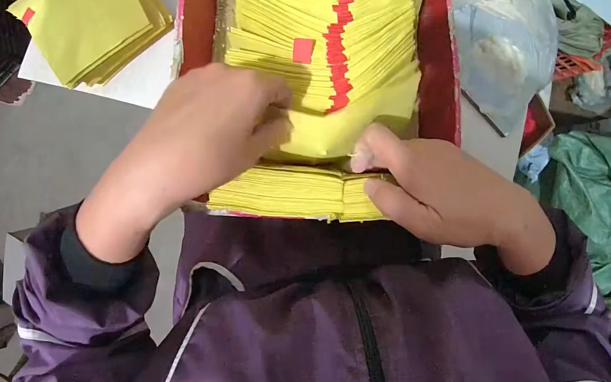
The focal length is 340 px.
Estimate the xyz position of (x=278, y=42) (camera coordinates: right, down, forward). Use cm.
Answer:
(-2.4, -13.1, 27.7)

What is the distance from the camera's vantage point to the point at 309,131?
0.282m

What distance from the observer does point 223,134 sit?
0.614 ft

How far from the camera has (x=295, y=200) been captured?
27.7cm

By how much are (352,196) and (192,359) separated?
7.01 inches

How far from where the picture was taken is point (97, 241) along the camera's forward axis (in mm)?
174

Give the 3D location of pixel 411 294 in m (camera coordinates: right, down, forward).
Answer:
(0.078, 0.076, 0.233)

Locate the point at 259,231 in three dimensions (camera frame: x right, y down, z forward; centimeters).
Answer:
(-5.4, 4.7, 39.0)

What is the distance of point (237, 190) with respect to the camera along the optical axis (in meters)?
0.272

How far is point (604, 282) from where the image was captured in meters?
0.591

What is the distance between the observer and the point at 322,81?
0.281 meters

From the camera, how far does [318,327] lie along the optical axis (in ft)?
0.699

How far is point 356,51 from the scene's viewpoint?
27.9 centimetres

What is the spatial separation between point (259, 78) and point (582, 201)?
80.7cm
